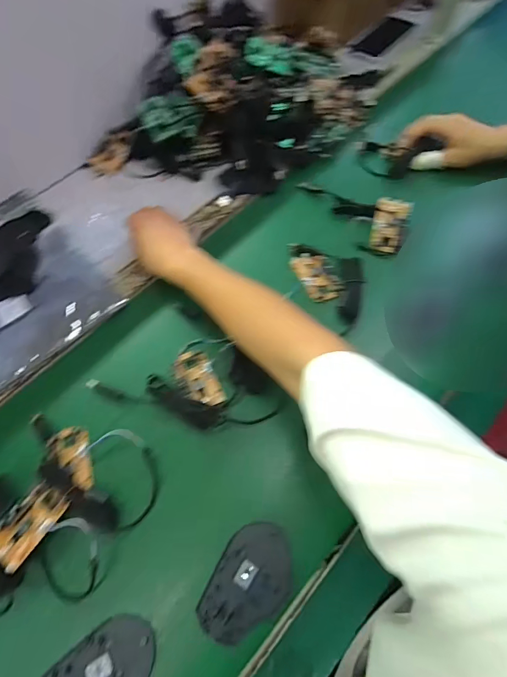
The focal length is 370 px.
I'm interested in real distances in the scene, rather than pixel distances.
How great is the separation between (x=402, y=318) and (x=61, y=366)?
18.05 inches

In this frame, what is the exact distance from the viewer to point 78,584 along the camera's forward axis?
383 millimetres

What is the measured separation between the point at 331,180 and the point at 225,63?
271mm

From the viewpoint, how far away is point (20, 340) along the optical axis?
1.652ft

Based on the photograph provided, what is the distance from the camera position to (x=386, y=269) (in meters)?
0.534

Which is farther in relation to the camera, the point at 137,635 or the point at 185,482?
the point at 185,482

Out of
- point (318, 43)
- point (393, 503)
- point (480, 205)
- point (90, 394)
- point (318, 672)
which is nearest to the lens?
point (393, 503)

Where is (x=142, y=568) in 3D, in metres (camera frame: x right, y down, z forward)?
(-0.134, 0.276, 0.442)

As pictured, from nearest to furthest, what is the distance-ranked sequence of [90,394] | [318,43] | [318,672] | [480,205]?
1. [318,672]
2. [90,394]
3. [480,205]
4. [318,43]

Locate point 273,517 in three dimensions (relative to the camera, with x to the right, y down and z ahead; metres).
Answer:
(0.025, 0.229, 0.472)

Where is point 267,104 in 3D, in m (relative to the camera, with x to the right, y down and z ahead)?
(0.024, -0.402, 0.633)

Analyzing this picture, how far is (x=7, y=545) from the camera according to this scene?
0.380 metres

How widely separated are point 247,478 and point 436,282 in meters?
0.376

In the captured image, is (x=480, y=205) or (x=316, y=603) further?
(x=480, y=205)

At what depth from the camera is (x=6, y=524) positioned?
15.19 inches

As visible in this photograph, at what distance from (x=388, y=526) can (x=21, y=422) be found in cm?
43.7

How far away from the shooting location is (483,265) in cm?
51.0

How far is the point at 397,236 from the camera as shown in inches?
21.61

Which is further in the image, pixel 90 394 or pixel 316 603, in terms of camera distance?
pixel 90 394

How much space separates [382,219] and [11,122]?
2.275 ft

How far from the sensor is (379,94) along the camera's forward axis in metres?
0.738

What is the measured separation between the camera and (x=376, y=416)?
0.807ft

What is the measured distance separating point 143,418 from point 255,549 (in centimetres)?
20.4
